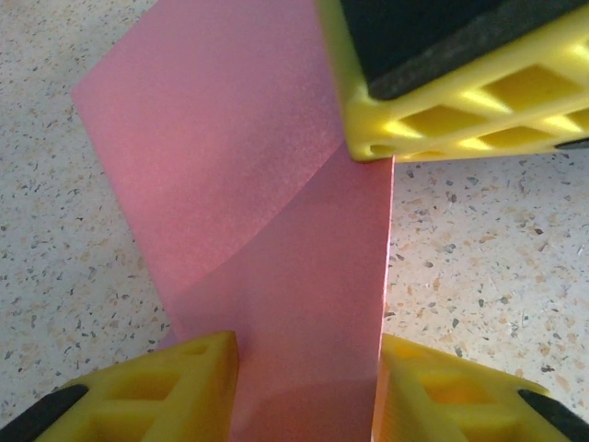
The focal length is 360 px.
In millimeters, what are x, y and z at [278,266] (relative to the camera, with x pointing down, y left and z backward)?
(12, 4, -94)

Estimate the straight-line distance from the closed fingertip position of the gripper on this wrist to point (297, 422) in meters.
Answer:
0.017

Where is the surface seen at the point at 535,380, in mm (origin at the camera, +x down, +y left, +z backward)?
(43, -65, -96)

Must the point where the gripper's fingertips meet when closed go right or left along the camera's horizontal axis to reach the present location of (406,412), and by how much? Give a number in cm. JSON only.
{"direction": "right", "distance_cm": 1.8}

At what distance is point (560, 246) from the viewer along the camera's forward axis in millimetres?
109

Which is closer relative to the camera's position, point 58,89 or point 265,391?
point 265,391

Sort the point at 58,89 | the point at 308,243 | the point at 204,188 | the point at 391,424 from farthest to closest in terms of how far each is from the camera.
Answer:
1. the point at 58,89
2. the point at 204,188
3. the point at 308,243
4. the point at 391,424

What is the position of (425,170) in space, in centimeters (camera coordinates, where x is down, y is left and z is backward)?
(-1.8, -4.7, -12.8)

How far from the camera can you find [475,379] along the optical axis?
0.067 metres

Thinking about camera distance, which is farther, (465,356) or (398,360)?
(465,356)

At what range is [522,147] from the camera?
6.1cm

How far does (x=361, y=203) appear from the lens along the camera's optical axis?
0.268 feet

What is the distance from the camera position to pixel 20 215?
16.0 centimetres

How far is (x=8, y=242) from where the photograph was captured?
0.507 ft

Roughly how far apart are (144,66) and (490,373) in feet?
0.463

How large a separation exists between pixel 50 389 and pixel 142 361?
78 mm

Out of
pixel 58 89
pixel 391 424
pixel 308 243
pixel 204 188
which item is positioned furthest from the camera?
pixel 58 89

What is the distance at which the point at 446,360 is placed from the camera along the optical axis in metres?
0.074

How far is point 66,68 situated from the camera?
200 millimetres

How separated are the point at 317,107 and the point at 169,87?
0.198 feet

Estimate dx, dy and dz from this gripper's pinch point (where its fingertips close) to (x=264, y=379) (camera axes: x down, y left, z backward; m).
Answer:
(0.008, 0.009, -0.002)

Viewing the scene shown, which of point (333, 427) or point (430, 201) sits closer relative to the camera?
point (333, 427)

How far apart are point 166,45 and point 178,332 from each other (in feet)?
0.326

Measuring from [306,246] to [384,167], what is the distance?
0.028 m

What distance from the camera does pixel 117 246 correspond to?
0.142 metres

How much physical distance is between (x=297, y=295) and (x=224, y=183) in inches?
1.57

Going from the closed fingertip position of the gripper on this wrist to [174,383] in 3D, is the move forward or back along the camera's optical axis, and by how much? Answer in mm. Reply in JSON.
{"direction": "back", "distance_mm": 22}
